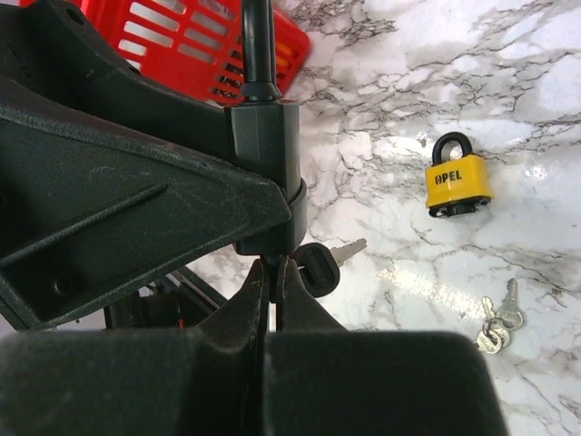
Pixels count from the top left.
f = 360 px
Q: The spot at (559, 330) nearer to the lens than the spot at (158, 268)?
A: No
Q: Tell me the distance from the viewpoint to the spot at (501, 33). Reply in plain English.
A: Roughly 0.283 meters.
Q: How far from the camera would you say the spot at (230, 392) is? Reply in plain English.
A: I'd say 0.053 meters.
